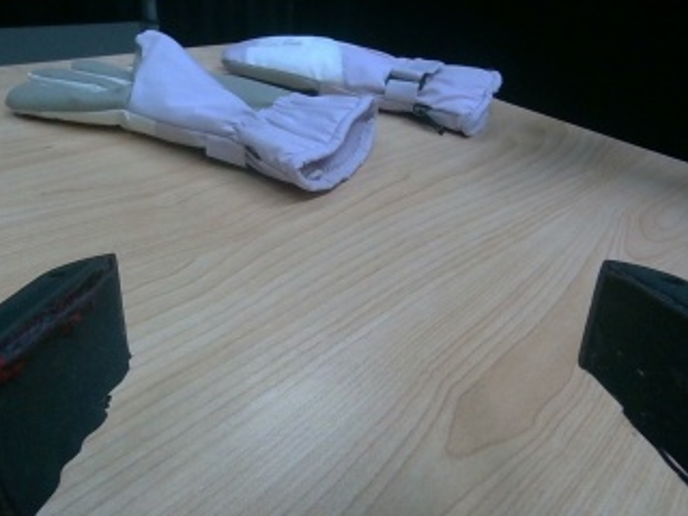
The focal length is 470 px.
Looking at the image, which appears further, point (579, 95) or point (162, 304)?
point (579, 95)

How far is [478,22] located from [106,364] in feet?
1.926

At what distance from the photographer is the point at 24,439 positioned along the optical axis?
57mm

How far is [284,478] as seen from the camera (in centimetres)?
13.2

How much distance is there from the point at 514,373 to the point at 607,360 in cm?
9.6

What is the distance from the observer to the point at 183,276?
19.7 cm

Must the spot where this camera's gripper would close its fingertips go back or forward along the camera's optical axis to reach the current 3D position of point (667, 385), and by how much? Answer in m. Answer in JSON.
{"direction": "back", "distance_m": 0.039}

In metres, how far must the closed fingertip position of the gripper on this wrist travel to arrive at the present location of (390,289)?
0.097

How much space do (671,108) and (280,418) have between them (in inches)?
18.50

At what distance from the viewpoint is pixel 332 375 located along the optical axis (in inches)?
6.48

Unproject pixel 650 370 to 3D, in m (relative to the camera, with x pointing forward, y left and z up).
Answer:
(0.078, -0.049, -0.018)

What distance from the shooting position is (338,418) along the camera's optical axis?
15.1 cm

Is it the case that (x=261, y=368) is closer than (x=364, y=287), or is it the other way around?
(x=261, y=368)

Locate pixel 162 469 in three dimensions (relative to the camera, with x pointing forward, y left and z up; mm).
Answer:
(128, 51, -60)

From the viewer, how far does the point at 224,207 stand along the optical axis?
247mm

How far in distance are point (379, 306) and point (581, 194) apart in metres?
0.194

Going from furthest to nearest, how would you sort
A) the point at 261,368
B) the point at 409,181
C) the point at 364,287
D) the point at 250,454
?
the point at 409,181
the point at 364,287
the point at 261,368
the point at 250,454

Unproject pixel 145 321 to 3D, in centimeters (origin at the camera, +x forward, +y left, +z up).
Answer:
(17.2, 7.6, -2.4)

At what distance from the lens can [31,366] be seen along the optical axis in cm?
5.8

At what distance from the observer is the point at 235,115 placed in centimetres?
27.2

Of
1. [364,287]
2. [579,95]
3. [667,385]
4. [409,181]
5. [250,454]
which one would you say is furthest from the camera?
[579,95]

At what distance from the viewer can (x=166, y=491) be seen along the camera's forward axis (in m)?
0.123

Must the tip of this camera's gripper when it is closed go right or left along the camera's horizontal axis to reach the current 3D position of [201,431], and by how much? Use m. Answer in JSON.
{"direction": "left", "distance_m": 0.045}

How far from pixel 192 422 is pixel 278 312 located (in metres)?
0.057

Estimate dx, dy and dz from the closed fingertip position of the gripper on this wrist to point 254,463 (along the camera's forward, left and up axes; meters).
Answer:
(0.020, 0.027, -0.052)

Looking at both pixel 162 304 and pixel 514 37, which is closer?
pixel 162 304

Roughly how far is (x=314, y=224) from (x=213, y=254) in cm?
5.7
